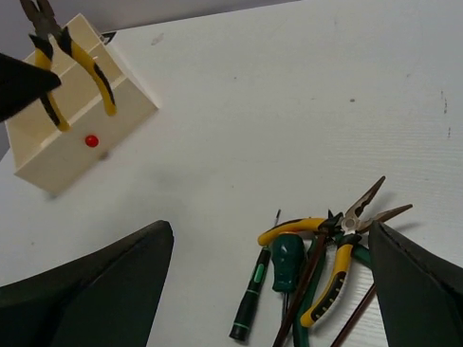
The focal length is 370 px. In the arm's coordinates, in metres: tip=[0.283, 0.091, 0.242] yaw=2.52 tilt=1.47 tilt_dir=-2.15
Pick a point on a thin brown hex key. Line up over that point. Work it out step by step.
Thin brown hex key: at (341, 337)
Where the gripper would land: (375, 339)
Error right in the image ≈ -0.030 m
Error up in the image ≈ 0.003 m
Image right, in the arm's axes = (cos(yaw), sin(yaw)) = (cos(2.52), sin(2.52)) = (-0.813, 0.582)
Image up, in the arm's axes = (-sin(yaw), cos(yaw)) = (-0.582, -0.813)
Move = error right * image right + error up * image up = -0.030 * (-0.813, 0.582) + 0.003 * (-0.582, -0.813) = (0.023, -0.020) m
Target = tip + move = (0.283, 0.091) + (0.023, -0.020) = (0.306, 0.071) m
Distance to move = sqrt(0.023^2 + (-0.020)^2) = 0.030 m
Lined up before the move (within 0.02 m)? 0.030 >= 0.02, so no
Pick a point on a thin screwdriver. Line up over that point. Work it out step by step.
Thin screwdriver: at (246, 312)
Where the gripper would land: (375, 339)
Error right in the image ≈ -0.122 m
Error up in the image ≈ 0.031 m
Image right, in the arm's axes = (cos(yaw), sin(yaw)) = (cos(2.52), sin(2.52)) = (-0.813, 0.582)
Image up, in the arm's axes = (-sin(yaw), cos(yaw)) = (-0.582, -0.813)
Move = error right * image right + error up * image up = -0.122 * (-0.813, 0.582) + 0.031 * (-0.582, -0.813) = (0.081, -0.096) m
Target = tip + move = (0.283, 0.091) + (0.081, -0.096) = (0.364, -0.005) m
Distance to move = sqrt(0.081^2 + (-0.096)^2) = 0.126 m
Lined up before the move (within 0.02 m)? 0.126 >= 0.02, so no
